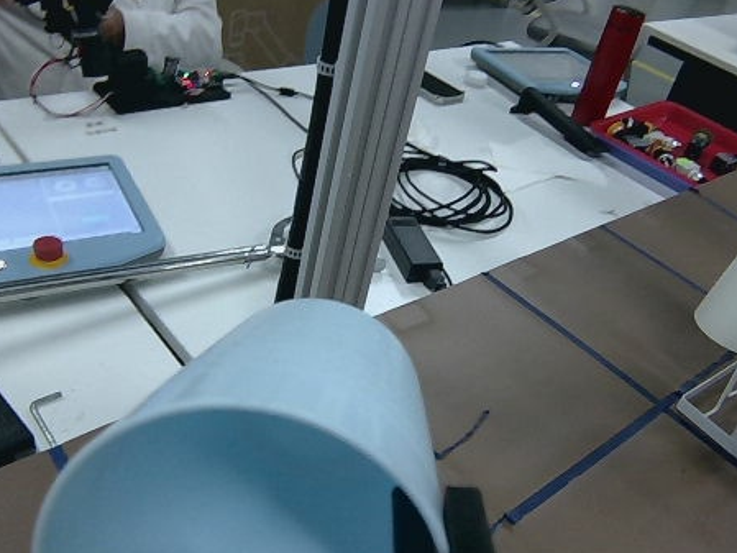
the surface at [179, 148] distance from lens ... 1.18 m.
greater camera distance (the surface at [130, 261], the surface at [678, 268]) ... The surface at [678, 268].
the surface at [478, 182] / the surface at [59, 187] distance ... 0.64 m.
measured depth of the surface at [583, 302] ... 0.89 m.
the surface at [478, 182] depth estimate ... 1.25 m.
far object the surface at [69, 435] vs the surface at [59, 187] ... The surface at [59, 187].
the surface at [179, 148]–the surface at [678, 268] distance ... 0.75 m.
